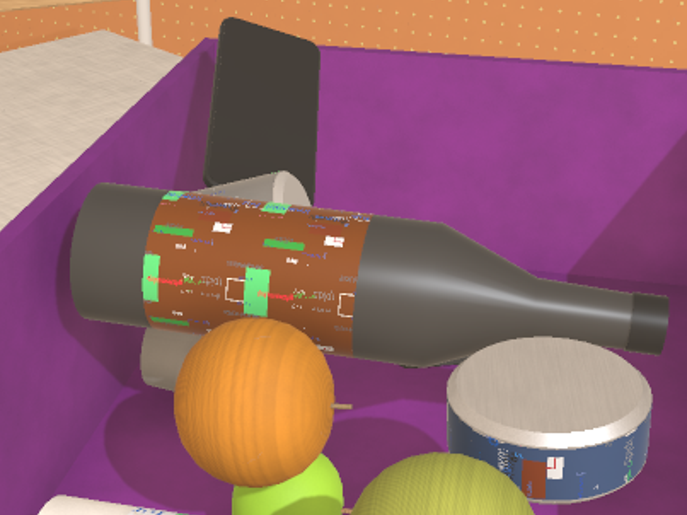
<question>Next: the can at (551,416) or the bottle at (329,278), which is closer to the camera?
Options: the can | the bottle</question>
<answer>the can</answer>
<question>Next: the phone at (263,106) or the spot at pixel (69,77), which is closer to the camera?
Options: the phone at (263,106) | the spot at pixel (69,77)</question>
<answer>the phone at (263,106)</answer>
<question>Next: the spot at pixel (624,490) or the spot at pixel (447,212), which is closer to the camera?
Options: the spot at pixel (624,490) | the spot at pixel (447,212)</question>
<answer>the spot at pixel (624,490)</answer>
